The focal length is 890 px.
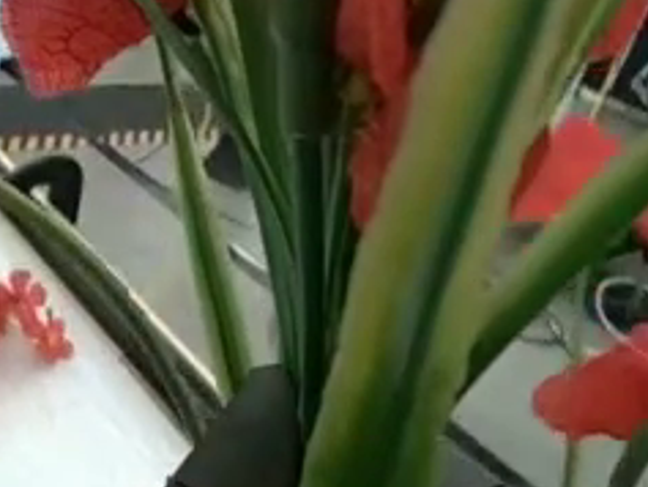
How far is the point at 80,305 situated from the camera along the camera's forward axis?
599 millimetres

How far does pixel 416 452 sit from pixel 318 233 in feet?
0.087

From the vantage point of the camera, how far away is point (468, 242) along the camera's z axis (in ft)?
0.247

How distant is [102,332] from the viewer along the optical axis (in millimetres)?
577

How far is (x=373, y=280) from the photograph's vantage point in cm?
7.7

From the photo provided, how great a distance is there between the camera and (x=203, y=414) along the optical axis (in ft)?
1.705

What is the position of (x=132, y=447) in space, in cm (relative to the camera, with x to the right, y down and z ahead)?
(-10.8, 11.5, 48.8)

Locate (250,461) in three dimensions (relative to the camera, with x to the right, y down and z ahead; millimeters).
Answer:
(-7, 19, 77)

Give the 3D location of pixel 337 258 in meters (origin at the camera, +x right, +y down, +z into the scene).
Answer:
(0.001, 0.002, 0.094)

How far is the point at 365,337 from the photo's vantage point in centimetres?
7.7

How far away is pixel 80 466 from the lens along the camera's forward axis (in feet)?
1.508

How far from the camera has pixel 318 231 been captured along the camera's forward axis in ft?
0.312

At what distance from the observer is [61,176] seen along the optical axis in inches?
28.48
